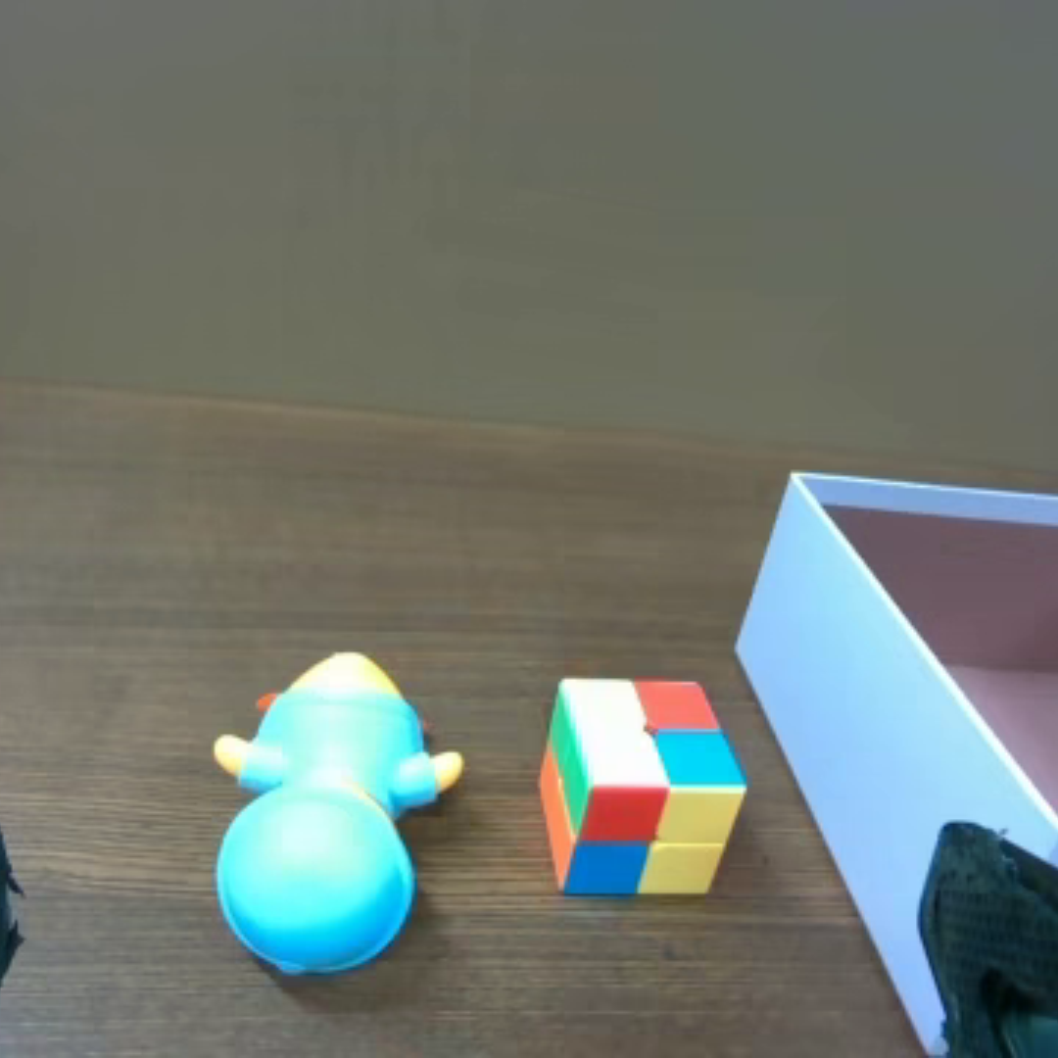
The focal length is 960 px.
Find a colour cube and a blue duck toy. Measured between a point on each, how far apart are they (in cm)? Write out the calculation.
Colour cube: pixel (642, 780), depth ≈ 28.2 cm
Blue duck toy: pixel (336, 765), depth ≈ 29.0 cm
Difference across the image ≈ 9.1 cm
Depth difference = 29.0 − 28.2 = 0.8 cm
Distance = √(difference across the image² + depth difference²) = √(9.1² + 0.8²) = 9.1 cm
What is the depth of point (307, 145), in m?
0.541
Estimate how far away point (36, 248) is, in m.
0.562
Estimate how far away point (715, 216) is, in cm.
57.2
